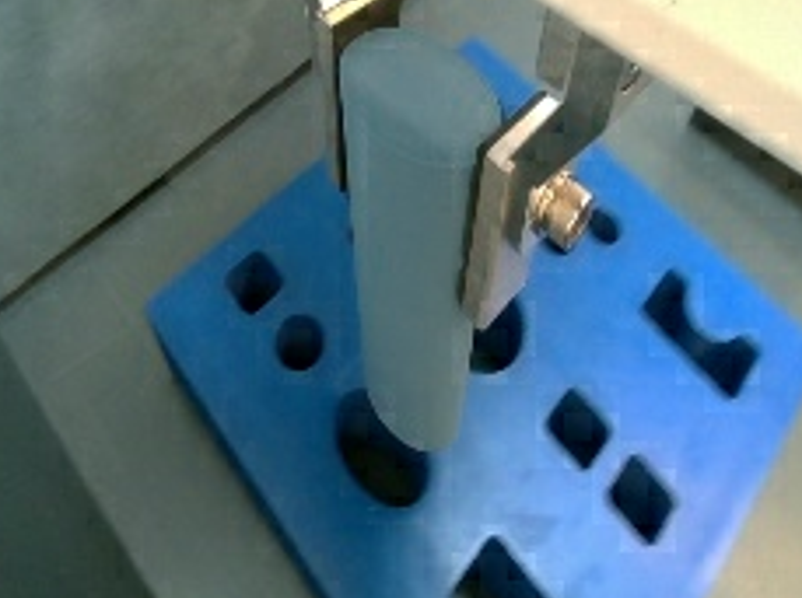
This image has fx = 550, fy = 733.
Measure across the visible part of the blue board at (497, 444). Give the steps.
Actual size ≈ 23.7 cm
Edges: (309, 574), (742, 278)
Size in pixels = √((742 − 309)² + (574 − 278)²) = 525 px
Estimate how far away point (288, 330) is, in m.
0.253
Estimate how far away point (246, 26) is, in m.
0.357
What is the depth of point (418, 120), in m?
0.114
